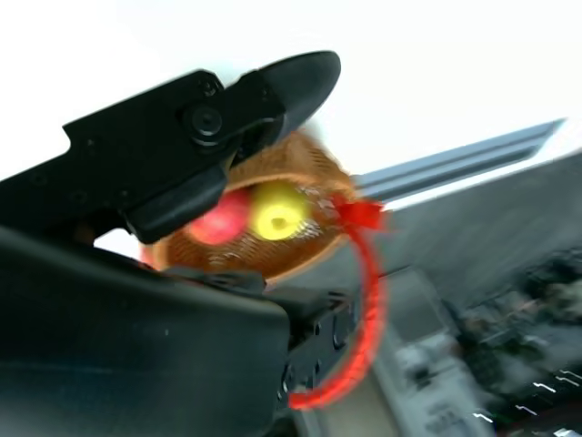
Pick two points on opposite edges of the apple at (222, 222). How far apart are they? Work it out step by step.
Real size ≈ 6.3 cm
Opposite edges: (200, 241), (250, 200)
Size in the image = √((250 - 200)² + (241 - 200)²) = 65 px
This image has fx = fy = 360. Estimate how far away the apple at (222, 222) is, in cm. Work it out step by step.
Depth = focal length × real size / size in the image = 360 × 6.3 / 65 = 34.9 cm
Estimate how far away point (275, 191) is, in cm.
36.7
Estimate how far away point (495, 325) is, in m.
3.296
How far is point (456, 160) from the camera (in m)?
0.506
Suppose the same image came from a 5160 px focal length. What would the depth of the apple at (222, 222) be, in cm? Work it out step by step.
Depth = focal length × real size / size in the image = 5160 × 6.3 / 65 = 500.1 cm
